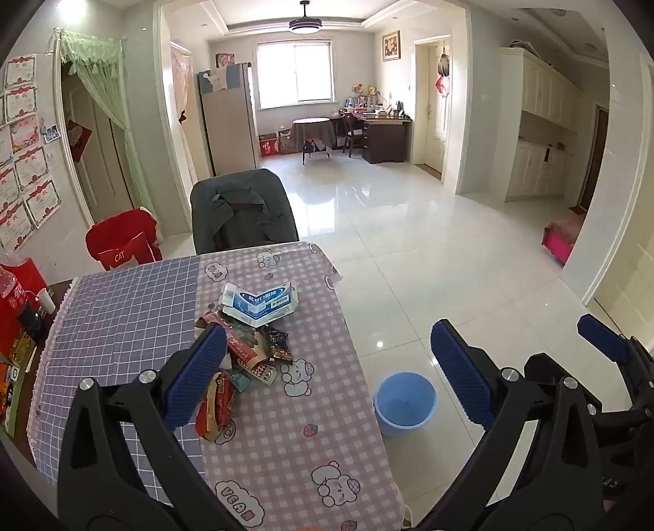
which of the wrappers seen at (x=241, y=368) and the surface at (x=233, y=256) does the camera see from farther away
the surface at (x=233, y=256)

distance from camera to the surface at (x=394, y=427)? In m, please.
0.702 m

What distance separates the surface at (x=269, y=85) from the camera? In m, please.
4.027 m

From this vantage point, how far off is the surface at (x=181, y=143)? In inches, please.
82.3 in

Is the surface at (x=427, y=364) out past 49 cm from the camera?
yes

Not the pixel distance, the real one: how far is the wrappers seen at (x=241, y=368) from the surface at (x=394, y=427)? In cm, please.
61.7 cm

